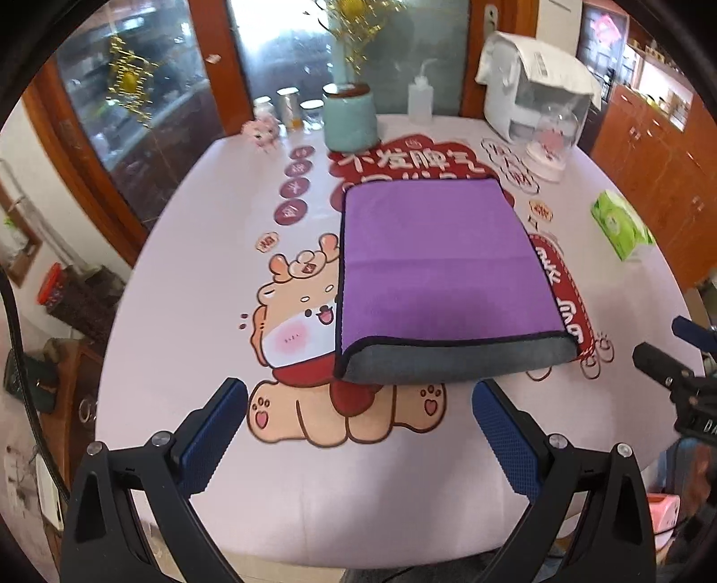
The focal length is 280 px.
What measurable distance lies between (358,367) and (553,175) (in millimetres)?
564

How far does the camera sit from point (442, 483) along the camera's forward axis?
217 millimetres

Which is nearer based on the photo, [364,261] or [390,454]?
[390,454]

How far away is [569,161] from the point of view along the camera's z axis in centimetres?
50.5

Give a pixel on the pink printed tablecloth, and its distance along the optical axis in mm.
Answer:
(188,323), 325 mm

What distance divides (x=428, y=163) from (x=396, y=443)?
1.566ft

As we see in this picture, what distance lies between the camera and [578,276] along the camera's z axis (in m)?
0.325

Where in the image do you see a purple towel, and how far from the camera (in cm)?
(439, 264), 34.0 cm

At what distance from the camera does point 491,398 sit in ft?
0.312

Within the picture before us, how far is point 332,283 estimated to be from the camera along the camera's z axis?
340mm

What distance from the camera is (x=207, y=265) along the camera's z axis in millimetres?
373

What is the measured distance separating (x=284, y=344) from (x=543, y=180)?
1.949ft

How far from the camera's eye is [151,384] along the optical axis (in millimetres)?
281

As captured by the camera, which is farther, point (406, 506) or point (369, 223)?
point (369, 223)

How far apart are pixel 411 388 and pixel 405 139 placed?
0.522 meters

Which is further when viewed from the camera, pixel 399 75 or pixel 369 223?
pixel 399 75

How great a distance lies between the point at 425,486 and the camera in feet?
0.713

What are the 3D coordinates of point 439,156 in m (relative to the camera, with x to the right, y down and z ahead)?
(0.168, -0.300, 0.487)

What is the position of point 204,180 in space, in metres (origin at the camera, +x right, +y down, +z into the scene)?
(-0.343, -0.279, 0.509)
